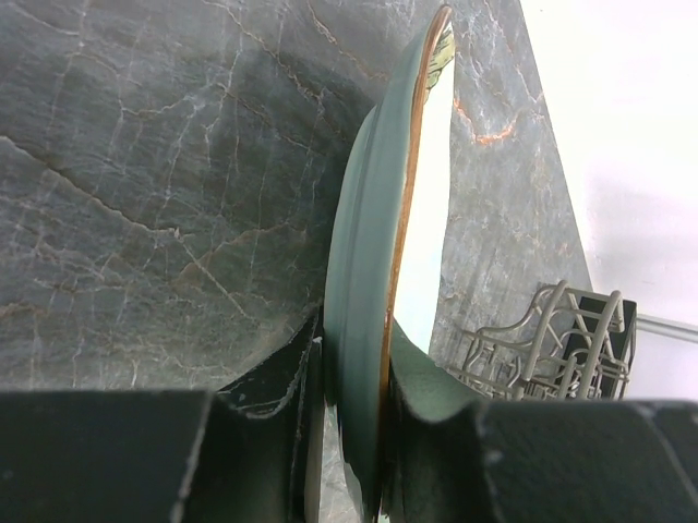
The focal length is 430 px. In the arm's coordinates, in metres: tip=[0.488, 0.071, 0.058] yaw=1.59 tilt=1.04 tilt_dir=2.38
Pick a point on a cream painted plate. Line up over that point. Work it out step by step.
Cream painted plate: pixel (384, 269)
Going straight down, the gripper lands at: (265, 292)
Offset right in the picture ≈ -0.033 m, after correcting for the viewing angle (in raw pixels, the point is right of the landing spot)
Offset up in the picture ≈ 0.029 m
Picture right, in the arm's axes = (cos(yaw), sin(yaw)) = (cos(1.59), sin(1.59)) = (-0.019, 1.000)
Picture up, in the arm's axes = (-sin(yaw), cos(yaw)) = (-1.000, -0.019)
Move = offset right * picture right + offset up * picture up = -0.033 * (-0.019, 1.000) + 0.029 * (-1.000, -0.019) = (-0.028, -0.034) m
Target = tip + move = (0.488, 0.071) + (-0.028, -0.034) = (0.460, 0.037) m
Length of the move = sqrt((-0.028)^2 + (-0.034)^2) = 0.044 m
Lined up before moving (within 0.02 m)? 0.044 >= 0.02, so no
